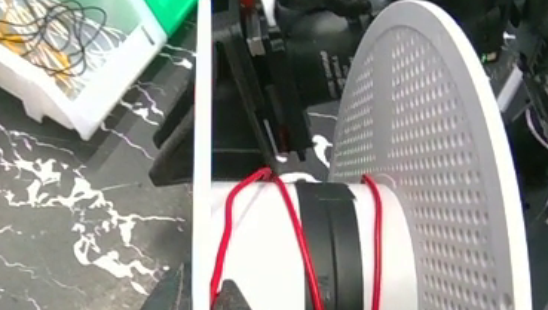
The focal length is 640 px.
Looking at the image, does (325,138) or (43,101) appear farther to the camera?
(325,138)

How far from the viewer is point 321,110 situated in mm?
597

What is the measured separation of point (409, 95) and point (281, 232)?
56mm

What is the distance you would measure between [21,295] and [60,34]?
231mm

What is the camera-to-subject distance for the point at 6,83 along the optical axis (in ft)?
1.68

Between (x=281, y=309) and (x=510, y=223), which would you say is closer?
(x=510, y=223)

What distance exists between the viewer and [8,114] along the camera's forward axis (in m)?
0.53

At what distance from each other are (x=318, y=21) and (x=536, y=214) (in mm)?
339

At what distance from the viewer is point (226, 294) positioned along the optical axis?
0.401 ft

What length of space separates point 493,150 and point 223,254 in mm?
68

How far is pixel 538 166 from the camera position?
0.57 m

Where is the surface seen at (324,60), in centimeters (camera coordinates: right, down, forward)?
(2.5, -4.8, 33.5)

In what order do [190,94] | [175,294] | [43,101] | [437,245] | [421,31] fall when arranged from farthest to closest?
1. [43,101]
2. [190,94]
3. [421,31]
4. [437,245]
5. [175,294]

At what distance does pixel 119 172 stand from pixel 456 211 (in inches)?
16.20

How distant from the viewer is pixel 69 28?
563 mm

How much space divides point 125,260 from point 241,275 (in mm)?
352

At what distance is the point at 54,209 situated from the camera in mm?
505

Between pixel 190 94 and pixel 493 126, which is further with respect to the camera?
pixel 190 94

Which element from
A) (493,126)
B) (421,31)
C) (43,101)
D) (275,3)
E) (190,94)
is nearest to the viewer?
(493,126)

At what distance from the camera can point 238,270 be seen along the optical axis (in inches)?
6.61

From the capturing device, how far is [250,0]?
0.32m

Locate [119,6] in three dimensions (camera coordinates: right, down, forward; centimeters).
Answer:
(-13.1, -12.4, 54.0)

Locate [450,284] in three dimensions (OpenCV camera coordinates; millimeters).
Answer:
(42, 31, 157)
